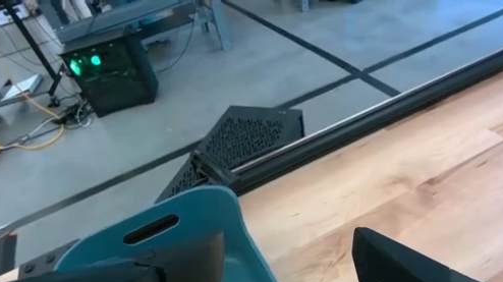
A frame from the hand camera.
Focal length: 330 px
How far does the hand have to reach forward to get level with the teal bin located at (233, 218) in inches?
5.9 inches along the approach axis.
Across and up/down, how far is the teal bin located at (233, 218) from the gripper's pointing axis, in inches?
The alignment correction needed for the teal bin located at (233, 218) in the gripper frame is 1.2 inches to the left and 2.4 inches down.
